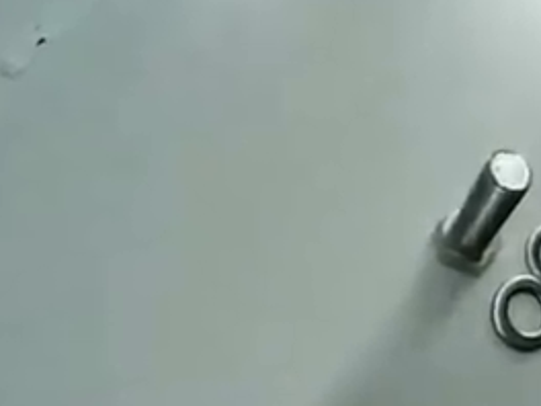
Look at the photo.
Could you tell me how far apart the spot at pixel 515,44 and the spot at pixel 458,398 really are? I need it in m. It's about 0.241 meters.
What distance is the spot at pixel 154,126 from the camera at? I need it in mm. It's 258 millimeters away.
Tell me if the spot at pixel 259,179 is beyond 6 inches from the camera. yes
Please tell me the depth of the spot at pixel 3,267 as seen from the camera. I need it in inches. I'd estimate 9.0 inches.
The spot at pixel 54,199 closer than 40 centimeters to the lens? yes
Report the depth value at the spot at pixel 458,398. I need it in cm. 15.9 centimeters.
